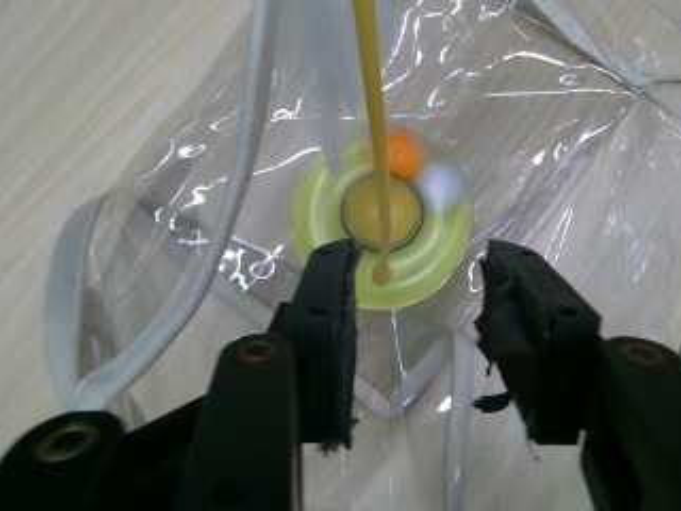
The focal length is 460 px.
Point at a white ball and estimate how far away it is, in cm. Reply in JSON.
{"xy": [443, 184], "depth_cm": 22.0}
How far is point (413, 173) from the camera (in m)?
0.218
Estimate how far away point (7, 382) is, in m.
0.259
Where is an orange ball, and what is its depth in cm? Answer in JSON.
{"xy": [405, 154], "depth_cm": 21.8}
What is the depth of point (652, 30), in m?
0.274
